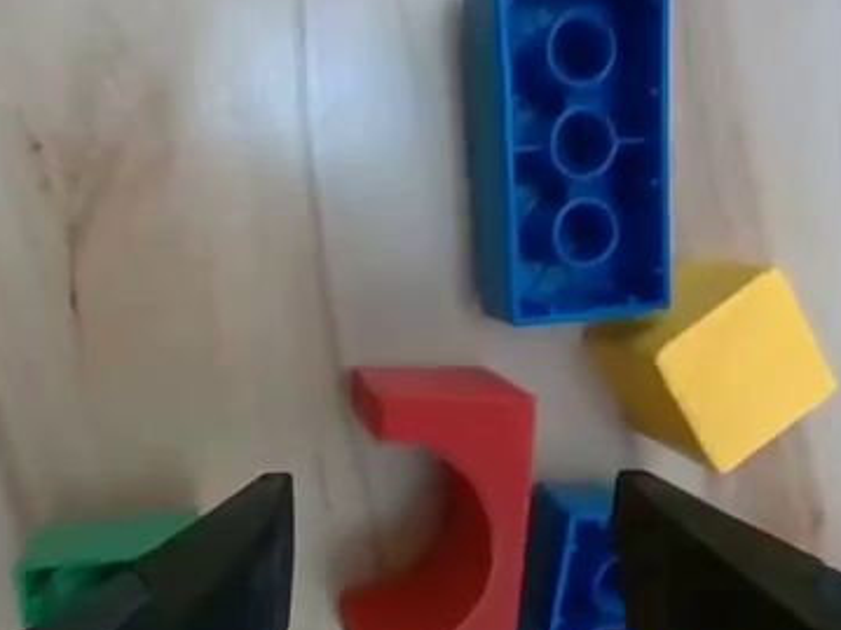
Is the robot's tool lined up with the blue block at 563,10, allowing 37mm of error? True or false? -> False.
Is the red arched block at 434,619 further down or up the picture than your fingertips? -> Down.
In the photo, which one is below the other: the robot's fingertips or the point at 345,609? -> The point at 345,609.
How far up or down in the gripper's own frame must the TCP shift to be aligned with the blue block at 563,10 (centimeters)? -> Up 7.0cm.
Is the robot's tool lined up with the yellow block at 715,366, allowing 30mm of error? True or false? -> False.
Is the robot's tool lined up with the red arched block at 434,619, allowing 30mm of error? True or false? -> False.
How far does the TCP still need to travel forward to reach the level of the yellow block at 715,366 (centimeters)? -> 3.7cm.
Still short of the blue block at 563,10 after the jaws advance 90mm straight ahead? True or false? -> False.
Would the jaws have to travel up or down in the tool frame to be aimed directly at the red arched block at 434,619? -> Down.
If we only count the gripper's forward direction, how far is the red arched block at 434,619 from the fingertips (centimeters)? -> 2.9cm.
